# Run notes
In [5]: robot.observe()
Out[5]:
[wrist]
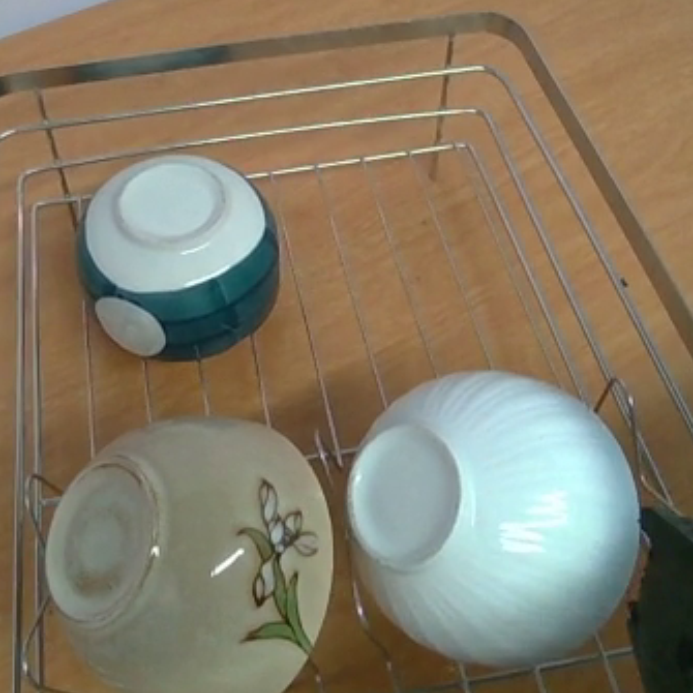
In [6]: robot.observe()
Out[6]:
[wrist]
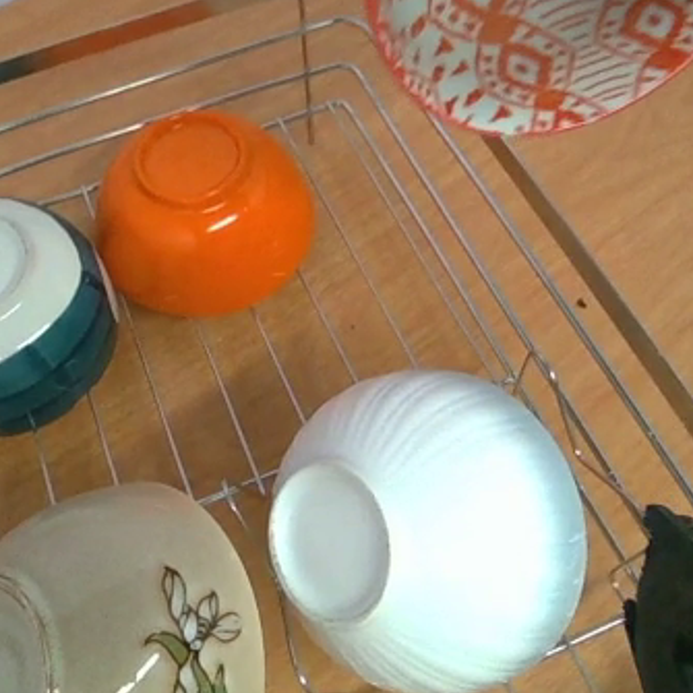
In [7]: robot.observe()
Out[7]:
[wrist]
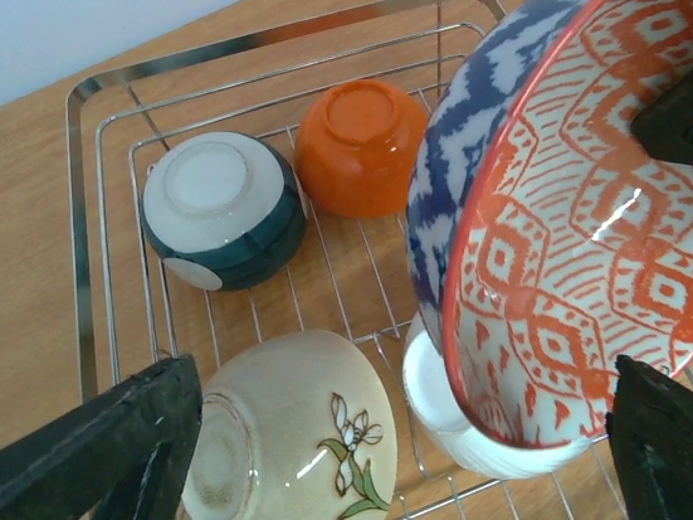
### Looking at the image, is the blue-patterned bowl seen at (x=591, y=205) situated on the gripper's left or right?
right

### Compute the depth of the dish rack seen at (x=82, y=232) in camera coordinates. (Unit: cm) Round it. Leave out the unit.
29

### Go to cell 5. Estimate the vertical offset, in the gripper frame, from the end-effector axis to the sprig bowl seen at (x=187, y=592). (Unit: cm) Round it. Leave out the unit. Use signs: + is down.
14

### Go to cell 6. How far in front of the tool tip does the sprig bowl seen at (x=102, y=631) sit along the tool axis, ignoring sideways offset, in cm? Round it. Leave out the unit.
10

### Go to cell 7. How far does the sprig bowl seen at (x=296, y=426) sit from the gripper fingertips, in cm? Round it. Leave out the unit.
14

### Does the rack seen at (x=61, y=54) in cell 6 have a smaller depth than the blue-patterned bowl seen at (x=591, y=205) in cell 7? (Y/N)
N.

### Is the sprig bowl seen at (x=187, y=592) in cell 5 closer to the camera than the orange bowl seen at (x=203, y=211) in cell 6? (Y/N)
Y.

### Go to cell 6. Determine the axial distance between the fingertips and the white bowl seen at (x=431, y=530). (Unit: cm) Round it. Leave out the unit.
12

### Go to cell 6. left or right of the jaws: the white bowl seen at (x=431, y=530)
right

